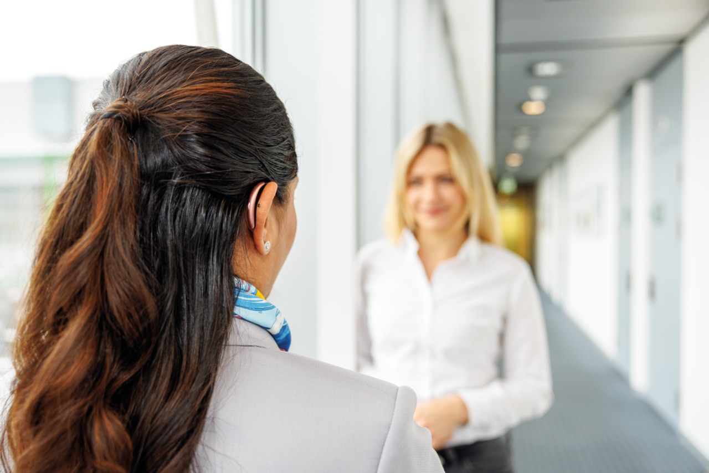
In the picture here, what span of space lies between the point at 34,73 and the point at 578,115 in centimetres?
595

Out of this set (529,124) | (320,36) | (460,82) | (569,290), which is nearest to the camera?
(320,36)

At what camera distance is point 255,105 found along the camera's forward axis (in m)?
0.51

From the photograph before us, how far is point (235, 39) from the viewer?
1049 mm

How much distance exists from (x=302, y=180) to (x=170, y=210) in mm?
813

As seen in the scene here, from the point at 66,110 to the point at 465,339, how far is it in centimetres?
102

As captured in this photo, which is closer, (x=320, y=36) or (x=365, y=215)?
(x=320, y=36)

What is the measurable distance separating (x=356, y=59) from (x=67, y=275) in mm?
1369

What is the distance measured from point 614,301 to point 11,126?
17.9 ft

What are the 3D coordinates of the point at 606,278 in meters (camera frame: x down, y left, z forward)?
(0.45, -2.74, 5.41)

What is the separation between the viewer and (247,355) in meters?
0.48

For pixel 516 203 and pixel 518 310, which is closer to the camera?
pixel 518 310

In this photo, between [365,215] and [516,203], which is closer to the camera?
[365,215]

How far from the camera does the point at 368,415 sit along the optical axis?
1.48 feet

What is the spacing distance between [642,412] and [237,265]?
4.15 meters

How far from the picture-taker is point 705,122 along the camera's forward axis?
114 inches

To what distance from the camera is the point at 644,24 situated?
3.10 metres

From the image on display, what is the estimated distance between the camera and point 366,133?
203cm

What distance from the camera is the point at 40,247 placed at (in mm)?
460

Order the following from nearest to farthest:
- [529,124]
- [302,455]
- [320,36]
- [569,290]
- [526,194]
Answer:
[302,455], [320,36], [529,124], [569,290], [526,194]

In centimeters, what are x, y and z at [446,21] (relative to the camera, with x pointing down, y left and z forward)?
(-145, -62, 336)

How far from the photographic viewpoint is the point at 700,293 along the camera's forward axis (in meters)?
2.95

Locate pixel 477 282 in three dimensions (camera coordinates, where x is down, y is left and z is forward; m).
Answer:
(0.13, -0.33, 1.35)
